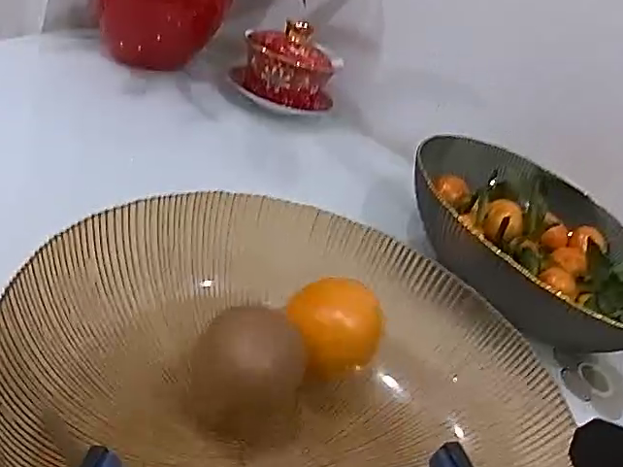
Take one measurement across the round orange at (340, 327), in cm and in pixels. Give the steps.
True size ≈ 5.0 cm
Edge pixels: (321, 277), (357, 370)
Size in the image = √((357 − 321)² + (370 − 277)²) = 100 px
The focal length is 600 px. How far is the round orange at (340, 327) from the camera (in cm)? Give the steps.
Depth = focal length × true size / size in the image = 600 × 5.0 / 100 = 30.0 cm
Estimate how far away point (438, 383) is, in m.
0.326
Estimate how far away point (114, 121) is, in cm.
50.9
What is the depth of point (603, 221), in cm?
54.0
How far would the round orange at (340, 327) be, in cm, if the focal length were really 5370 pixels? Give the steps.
Depth = focal length × true size / size in the image = 5370 × 5.0 / 100 = 268.5 cm
